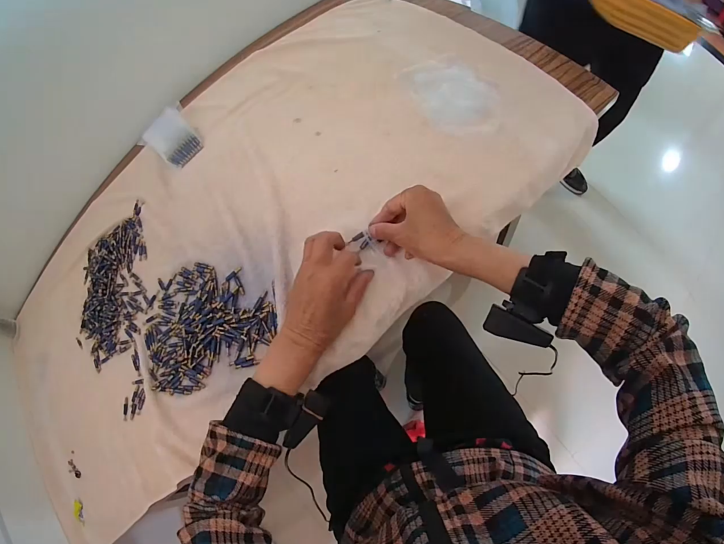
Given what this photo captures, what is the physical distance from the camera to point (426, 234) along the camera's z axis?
1.106ft

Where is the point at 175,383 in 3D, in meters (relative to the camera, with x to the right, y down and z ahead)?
(-0.264, 0.152, 0.428)

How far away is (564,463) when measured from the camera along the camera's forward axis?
3.004 feet

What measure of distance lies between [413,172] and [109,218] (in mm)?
619

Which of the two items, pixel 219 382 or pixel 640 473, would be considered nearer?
pixel 640 473

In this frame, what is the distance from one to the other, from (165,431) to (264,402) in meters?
0.224

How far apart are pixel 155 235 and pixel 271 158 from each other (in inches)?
9.66

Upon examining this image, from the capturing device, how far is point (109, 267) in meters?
0.533

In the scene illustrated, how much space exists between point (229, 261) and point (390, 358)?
0.764 meters

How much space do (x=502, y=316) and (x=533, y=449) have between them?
1.146ft

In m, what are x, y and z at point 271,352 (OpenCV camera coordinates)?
(-0.096, 0.085, 0.358)

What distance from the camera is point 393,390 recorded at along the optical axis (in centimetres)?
107.7

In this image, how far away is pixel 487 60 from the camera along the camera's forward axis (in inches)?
19.15

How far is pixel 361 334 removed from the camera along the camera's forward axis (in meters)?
0.400

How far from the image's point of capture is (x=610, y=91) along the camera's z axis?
0.435 meters

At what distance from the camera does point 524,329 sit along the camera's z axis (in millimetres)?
315

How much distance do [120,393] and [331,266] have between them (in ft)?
1.400

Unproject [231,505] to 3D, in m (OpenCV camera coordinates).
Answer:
(-0.129, 0.228, 0.272)

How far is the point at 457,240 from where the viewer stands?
326 millimetres
